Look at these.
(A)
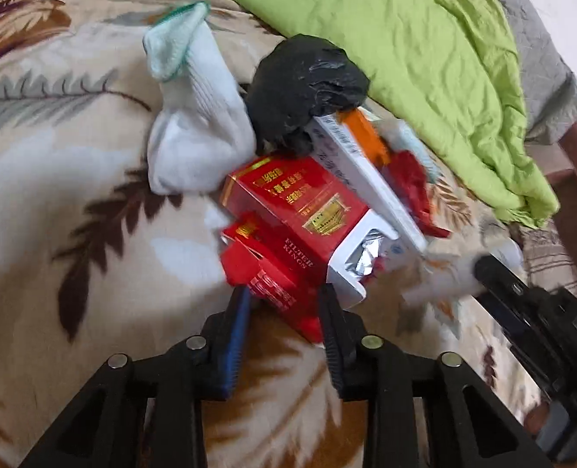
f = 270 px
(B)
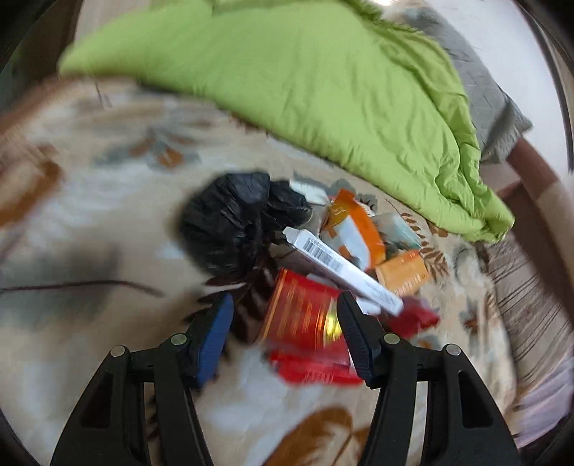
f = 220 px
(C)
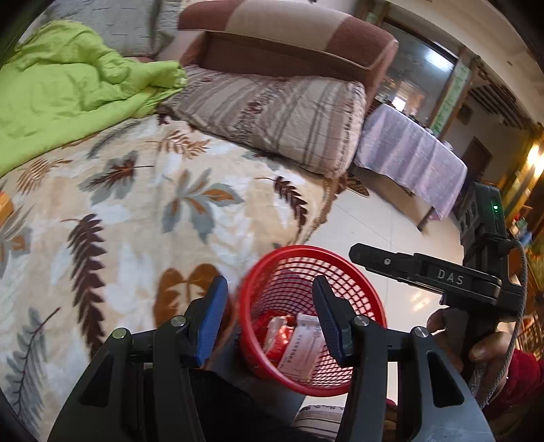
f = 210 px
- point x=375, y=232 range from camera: 127 cm
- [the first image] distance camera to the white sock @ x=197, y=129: 11 cm
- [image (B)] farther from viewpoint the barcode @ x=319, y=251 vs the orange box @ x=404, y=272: the orange box
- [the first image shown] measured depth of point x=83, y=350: 7 cm
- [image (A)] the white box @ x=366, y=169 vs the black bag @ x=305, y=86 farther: the white box
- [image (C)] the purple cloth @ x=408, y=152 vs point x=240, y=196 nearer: point x=240, y=196
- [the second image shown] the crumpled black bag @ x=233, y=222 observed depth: 14 cm
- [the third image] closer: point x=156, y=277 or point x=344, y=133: point x=156, y=277
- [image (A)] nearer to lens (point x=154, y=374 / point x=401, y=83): point x=154, y=374
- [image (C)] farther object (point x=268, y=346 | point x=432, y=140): point x=432, y=140
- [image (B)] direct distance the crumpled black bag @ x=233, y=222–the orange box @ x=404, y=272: 19 cm
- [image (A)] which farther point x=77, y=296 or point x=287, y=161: point x=287, y=161
